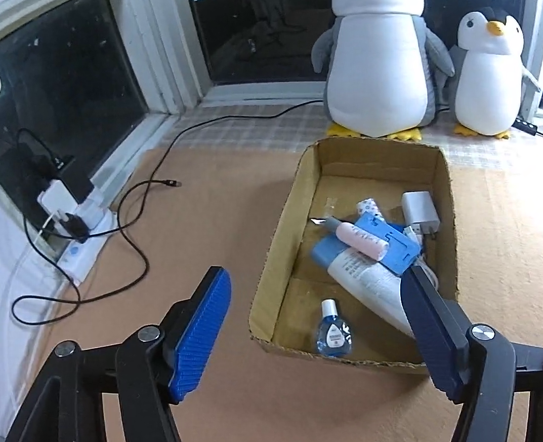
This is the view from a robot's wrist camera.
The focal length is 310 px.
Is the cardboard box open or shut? Open at the top
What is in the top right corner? It is a plush penguin with an orange beak.
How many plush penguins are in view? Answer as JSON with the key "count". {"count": 2}
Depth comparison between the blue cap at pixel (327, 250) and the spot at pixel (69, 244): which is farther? The spot at pixel (69, 244) is the farther one.
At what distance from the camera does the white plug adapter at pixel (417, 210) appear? 31.5 centimetres or so.
